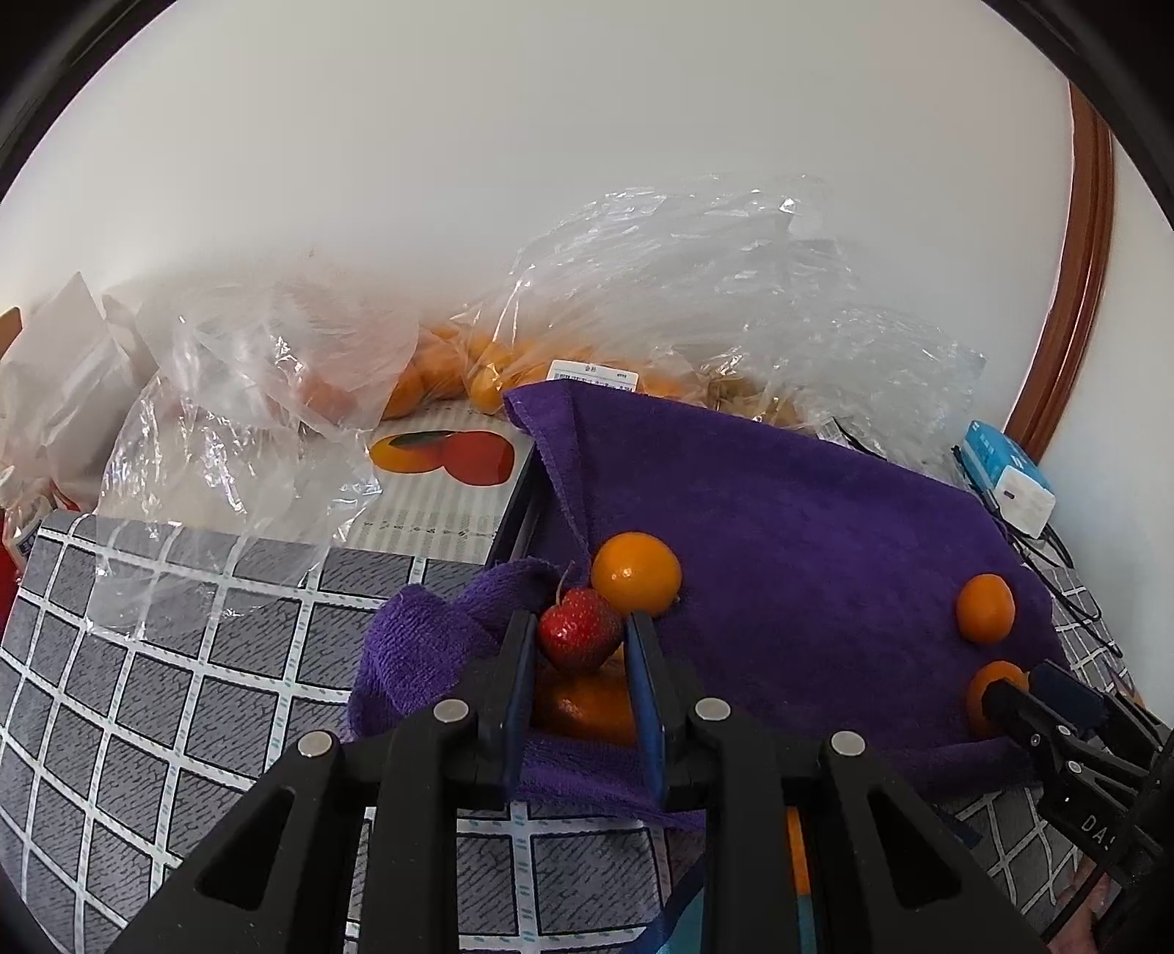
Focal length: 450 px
Operator: After turning this image 90 degrees to the right, is the purple towel located at (825, 561) in the bottom or top half?
1. bottom
2. top
Robot: 1
Operator: Is the purple towel located at (825, 561) more or less of a hazard to an arm working on the right side of the view than to one on the left?
1. less
2. more
Robot: 2
